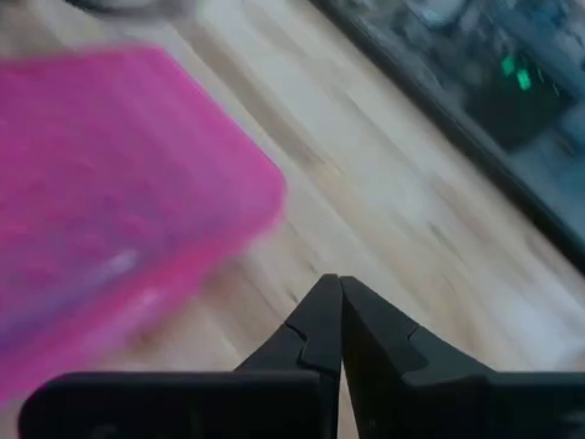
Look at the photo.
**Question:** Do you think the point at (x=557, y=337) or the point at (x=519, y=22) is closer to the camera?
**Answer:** Of the point at (x=557, y=337) and the point at (x=519, y=22), the shallower in depth is the point at (x=557, y=337).

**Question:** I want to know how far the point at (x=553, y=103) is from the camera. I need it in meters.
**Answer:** The z-distance from the camera to the point at (x=553, y=103) is 2.44 metres.

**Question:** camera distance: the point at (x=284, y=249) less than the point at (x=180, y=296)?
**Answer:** No.

